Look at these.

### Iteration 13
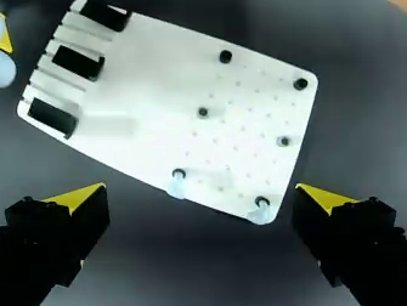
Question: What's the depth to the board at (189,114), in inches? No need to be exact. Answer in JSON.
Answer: {"answer_in": 9}

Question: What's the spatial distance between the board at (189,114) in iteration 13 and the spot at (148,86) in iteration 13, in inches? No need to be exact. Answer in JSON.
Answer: {"answer_in": 2}

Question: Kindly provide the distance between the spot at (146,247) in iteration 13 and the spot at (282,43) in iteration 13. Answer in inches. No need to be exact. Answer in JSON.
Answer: {"answer_in": 10}


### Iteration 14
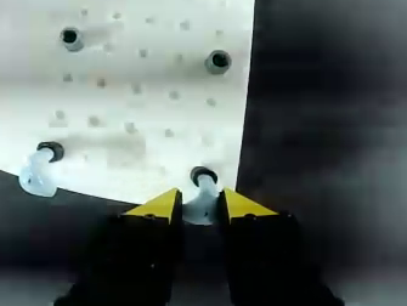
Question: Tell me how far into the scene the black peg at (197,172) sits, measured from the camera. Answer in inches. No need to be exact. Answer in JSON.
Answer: {"answer_in": 5}


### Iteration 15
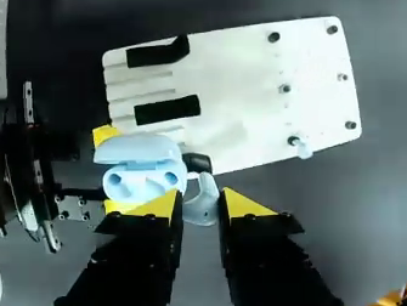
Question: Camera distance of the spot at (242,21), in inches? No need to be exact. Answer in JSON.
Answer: {"answer_in": 11}

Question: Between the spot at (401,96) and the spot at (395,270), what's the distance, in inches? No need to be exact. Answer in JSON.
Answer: {"answer_in": 12}

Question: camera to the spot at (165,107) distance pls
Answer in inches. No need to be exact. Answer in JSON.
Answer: {"answer_in": 10}


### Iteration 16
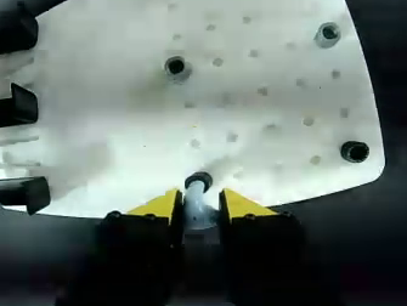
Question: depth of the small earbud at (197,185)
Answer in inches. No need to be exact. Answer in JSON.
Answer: {"answer_in": 5}

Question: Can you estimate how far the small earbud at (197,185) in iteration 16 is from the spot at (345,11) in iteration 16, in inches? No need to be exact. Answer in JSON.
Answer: {"answer_in": 5}


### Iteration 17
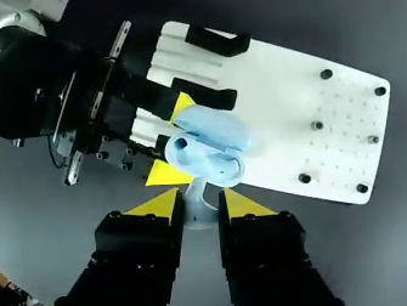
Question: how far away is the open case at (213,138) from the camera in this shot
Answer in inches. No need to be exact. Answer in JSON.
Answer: {"answer_in": 6}

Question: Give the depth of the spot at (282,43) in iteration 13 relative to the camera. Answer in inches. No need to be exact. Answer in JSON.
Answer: {"answer_in": 10}

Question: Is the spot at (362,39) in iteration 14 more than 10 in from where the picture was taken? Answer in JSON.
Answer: {"answer": false}

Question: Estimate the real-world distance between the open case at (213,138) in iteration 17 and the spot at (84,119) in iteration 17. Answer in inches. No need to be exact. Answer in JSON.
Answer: {"answer_in": 4}

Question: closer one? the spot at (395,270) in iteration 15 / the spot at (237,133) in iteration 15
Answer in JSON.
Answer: {"answer": "spot at (237,133) in iteration 15"}

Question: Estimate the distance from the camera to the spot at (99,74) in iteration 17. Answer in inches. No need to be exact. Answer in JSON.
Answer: {"answer_in": 6}

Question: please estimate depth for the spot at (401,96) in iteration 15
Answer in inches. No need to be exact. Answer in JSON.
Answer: {"answer_in": 11}

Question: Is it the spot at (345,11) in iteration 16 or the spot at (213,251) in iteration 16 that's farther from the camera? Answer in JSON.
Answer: {"answer": "spot at (213,251) in iteration 16"}

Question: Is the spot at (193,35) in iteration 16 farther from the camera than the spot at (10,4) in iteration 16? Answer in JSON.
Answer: {"answer": false}

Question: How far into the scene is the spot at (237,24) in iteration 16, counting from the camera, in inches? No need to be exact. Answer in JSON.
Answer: {"answer_in": 5}

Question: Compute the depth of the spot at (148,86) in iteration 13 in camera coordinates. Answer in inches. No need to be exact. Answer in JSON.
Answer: {"answer_in": 9}

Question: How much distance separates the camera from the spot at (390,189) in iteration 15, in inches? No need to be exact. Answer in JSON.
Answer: {"answer_in": 12}

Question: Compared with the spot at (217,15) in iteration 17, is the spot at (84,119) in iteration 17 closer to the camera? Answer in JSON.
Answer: {"answer": true}

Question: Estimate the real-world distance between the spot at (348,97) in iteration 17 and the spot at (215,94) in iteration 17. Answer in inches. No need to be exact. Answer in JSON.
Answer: {"answer_in": 6}

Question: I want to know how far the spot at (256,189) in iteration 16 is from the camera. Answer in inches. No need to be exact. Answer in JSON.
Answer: {"answer_in": 5}

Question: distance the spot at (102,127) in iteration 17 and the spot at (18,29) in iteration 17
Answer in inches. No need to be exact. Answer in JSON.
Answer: {"answer_in": 4}

